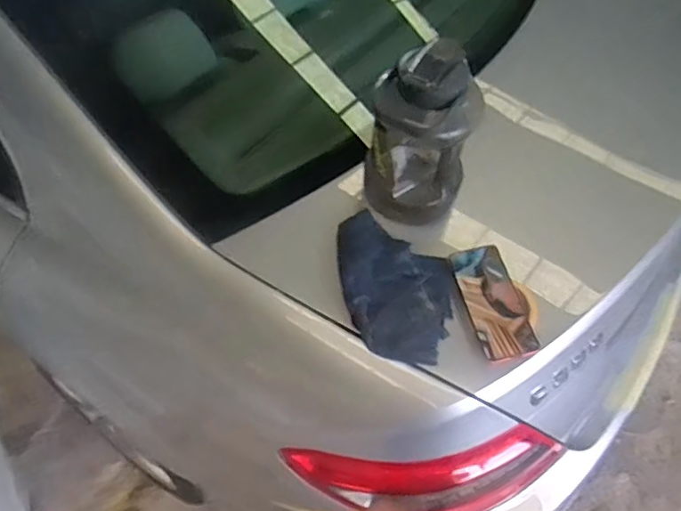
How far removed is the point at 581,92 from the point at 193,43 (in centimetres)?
104.0

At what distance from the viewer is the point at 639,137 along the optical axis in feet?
4.649

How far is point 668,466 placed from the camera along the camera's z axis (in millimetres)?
1545

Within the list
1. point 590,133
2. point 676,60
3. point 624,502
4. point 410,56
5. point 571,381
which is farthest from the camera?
point 590,133

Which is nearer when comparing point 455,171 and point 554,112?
point 455,171

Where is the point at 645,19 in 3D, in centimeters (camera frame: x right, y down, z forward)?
(59.0, -45.6, 104.9)

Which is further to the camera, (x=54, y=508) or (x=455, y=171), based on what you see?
(x=54, y=508)

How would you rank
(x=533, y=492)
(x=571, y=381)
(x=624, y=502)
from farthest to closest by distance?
(x=624, y=502), (x=533, y=492), (x=571, y=381)

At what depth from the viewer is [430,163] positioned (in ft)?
2.419

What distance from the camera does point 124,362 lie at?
3.332ft

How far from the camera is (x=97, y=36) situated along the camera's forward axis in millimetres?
970

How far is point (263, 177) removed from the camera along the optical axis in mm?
848

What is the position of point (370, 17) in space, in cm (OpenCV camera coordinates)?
(9.1, -71.5, 163.1)

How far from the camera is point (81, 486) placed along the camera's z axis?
5.152ft

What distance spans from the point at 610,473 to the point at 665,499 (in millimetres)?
161

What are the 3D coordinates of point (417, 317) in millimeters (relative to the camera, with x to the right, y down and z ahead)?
(101, 81, 714)

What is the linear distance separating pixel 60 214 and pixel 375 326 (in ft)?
2.126

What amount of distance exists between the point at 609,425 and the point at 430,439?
1.514ft

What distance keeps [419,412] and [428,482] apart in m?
0.136

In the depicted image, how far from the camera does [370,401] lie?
772mm

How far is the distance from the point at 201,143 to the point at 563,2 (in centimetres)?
94.2

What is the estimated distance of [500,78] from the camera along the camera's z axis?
1839 millimetres

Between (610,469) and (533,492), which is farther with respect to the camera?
(610,469)
